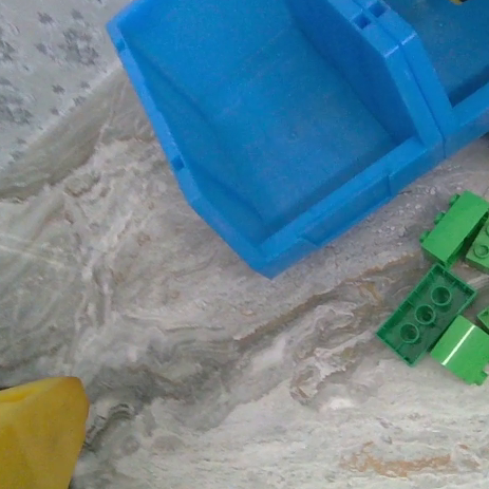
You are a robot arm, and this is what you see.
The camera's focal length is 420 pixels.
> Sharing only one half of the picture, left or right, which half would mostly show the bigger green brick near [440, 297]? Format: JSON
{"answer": "right"}
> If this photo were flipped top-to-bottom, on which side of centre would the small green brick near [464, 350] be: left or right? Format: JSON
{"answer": "right"}
